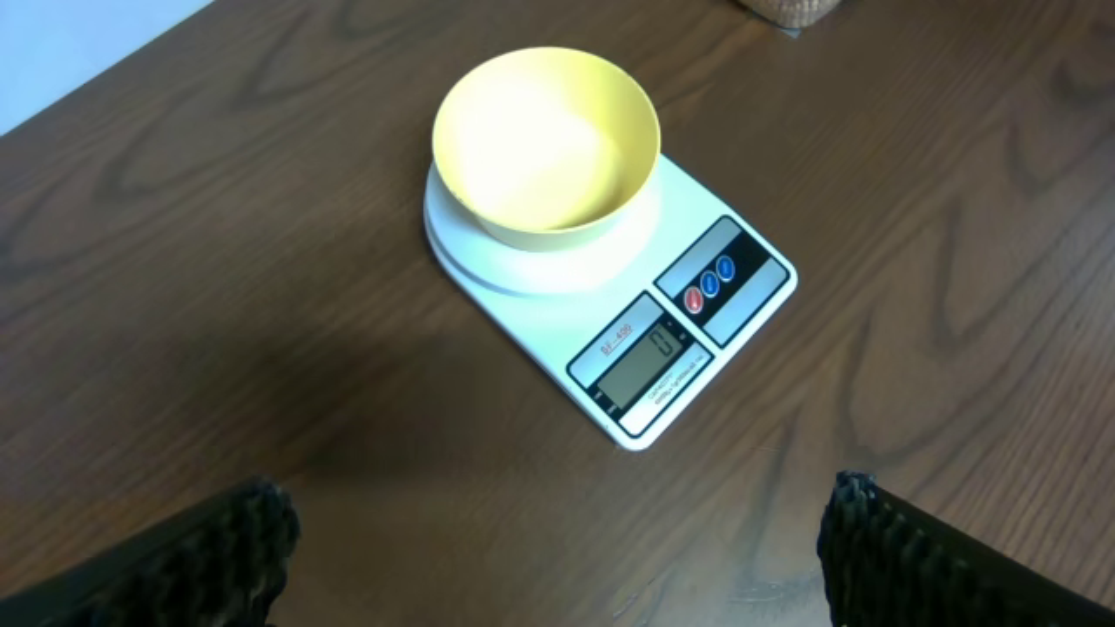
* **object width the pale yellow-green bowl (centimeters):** 11.3
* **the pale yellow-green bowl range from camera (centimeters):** 33.3
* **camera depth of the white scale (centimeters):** 32.3
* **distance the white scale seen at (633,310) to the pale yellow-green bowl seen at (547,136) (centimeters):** 11.4
